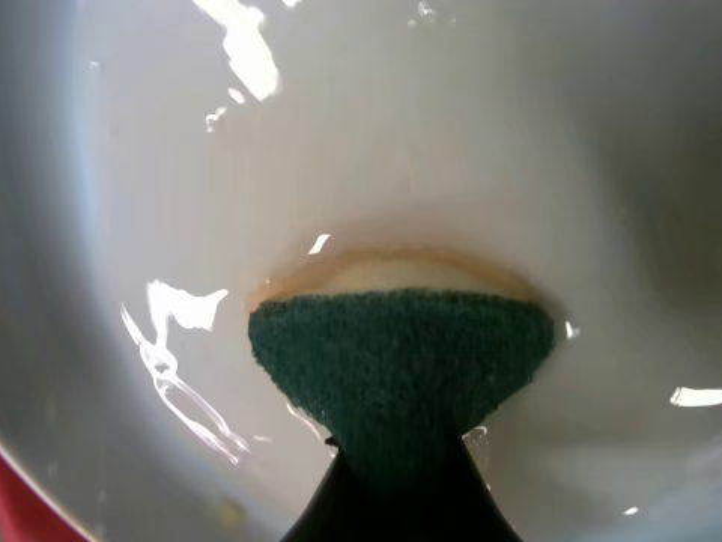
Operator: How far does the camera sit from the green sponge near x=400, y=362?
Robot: roughly 0.070 m
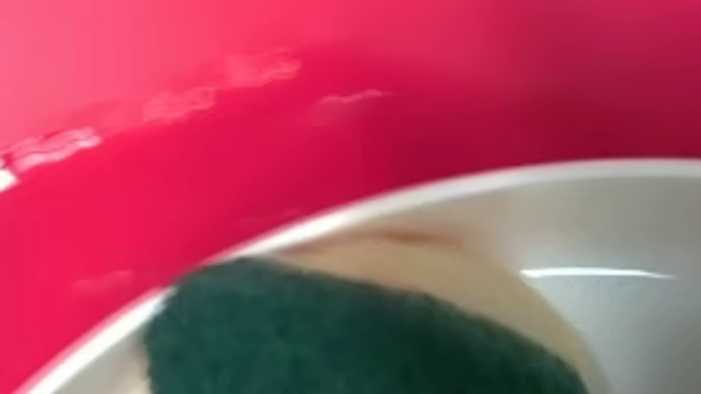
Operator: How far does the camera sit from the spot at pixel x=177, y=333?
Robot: roughly 0.089 m
